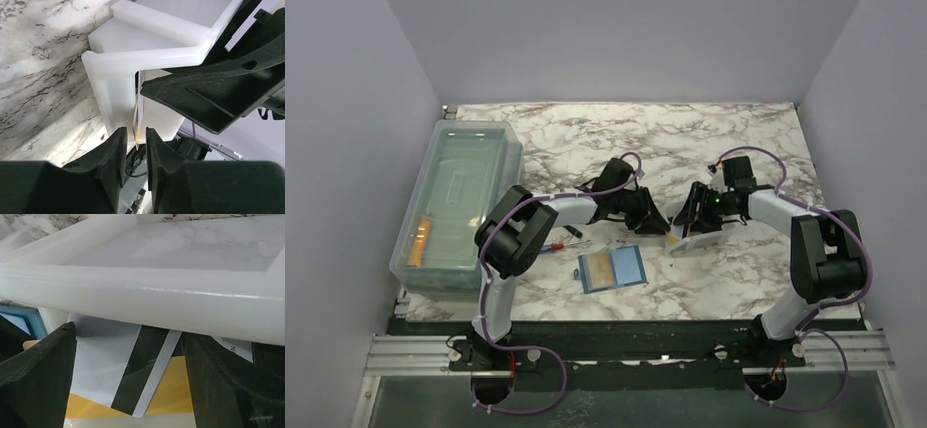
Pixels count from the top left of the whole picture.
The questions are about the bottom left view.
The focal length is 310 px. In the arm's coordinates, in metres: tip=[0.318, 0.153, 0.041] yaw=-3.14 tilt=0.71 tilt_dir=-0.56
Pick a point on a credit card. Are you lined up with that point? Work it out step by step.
Credit card: pixel (115, 366)
Where the gripper would land if lowered straight down: (129, 329)
Gap right in the picture ≈ -0.004 m
Gap up in the picture ≈ -0.020 m
Picture right, in the arm's axes = (cos(yaw), sin(yaw)) = (cos(-3.14), sin(-3.14)) = (-1.000, -0.002)
Picture up, in the arm's axes = (-sin(yaw), cos(yaw)) = (0.002, -1.000)
Move = gap right * picture right + gap up * picture up = -0.004 * (-1.000, -0.002) + (-0.020) * (0.002, -1.000) = (0.004, 0.020) m
Goal = tip + move = (0.318, 0.153) + (0.004, 0.020) = (0.322, 0.173) m
Distance to move = sqrt(0.004^2 + 0.020^2) = 0.02040 m
Lined up (within 0.02 m)? 0.02040 >= 0.02, so no
